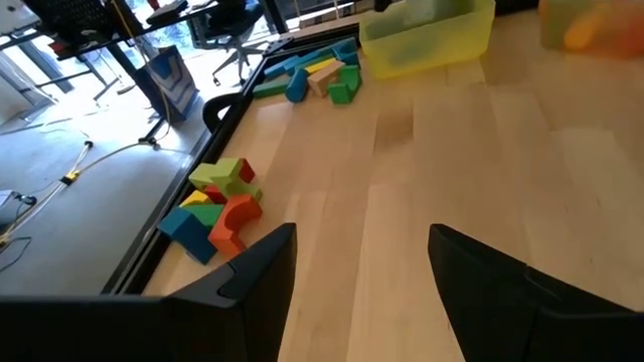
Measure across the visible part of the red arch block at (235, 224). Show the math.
Actual span ≈ 6.8 cm
Opposite edges: (221, 251), (252, 196)
Span in pixels = √((252 − 221)² + (251 − 196)²) = 63 px
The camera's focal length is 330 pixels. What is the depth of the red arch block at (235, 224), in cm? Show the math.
Depth = focal length × actual span ÷ span in pixels = 330 × 6.8 ÷ 63 = 35.6 cm
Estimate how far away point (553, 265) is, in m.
0.244
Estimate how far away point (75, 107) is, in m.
3.756
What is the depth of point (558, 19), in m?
0.398
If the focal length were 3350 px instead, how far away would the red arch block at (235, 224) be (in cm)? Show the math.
Depth = focal length × actual span ÷ span in pixels = 3350 × 6.8 ÷ 63 = 361.6 cm
